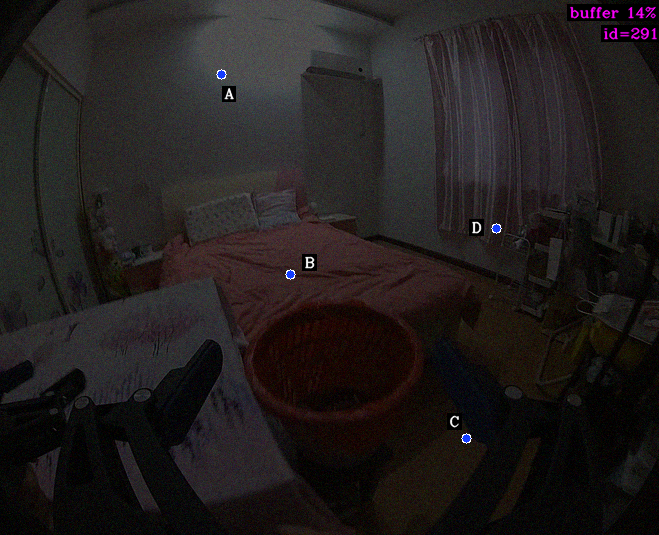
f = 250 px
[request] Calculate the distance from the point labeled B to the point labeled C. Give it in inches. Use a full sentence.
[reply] The actual distance between the point labeled B and the point labeled C is close to 44.7 inches.
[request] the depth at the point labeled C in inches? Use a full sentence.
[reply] The distance from the camera to the point labeled C is 28.7 inches.
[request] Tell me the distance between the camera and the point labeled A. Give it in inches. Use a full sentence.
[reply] The point labeled A is at a depth of 70.1 inches.
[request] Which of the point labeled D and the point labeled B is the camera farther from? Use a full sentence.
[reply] Comparing the point labeled B and the point labeled D, the more distant object is the point labeled D.
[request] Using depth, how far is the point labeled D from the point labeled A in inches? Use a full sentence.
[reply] As the crow flies, the point labeled D to the point labeled A is 115.9 inches.
